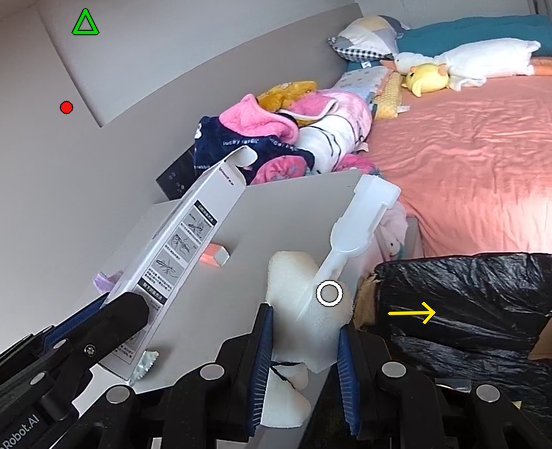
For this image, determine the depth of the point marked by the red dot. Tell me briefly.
I'd say 19.7 inches.
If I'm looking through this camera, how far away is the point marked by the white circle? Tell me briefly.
Looks like 4.3 inches.
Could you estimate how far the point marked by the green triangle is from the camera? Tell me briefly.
The depth is 19.7 inches.
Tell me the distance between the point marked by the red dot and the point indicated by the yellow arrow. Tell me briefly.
Estimated: 29.3 inches.
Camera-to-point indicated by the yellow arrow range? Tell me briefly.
About 14.6 inches.
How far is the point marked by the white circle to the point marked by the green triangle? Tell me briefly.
30.7 inches or so.
